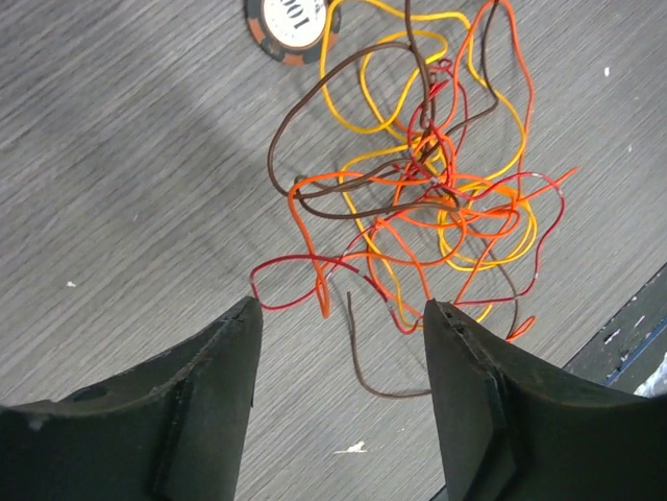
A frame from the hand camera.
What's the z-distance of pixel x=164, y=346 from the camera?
Approx. 20.9 cm.
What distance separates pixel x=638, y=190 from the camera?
Approx. 31.4 cm.
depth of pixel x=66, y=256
Approx. 18.0 cm.
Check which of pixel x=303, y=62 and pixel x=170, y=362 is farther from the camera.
Pixel x=303, y=62.
